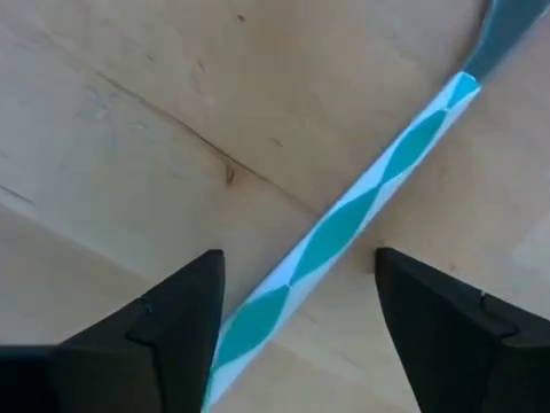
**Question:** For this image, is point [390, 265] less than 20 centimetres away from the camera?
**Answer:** yes

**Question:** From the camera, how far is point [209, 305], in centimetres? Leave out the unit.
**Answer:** 8

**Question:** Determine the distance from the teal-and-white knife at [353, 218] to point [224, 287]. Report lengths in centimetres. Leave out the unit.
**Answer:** 4

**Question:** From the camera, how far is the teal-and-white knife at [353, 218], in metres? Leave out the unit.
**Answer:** 0.10

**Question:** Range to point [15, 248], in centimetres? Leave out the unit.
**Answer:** 10

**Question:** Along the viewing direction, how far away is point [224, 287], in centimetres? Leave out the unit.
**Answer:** 10

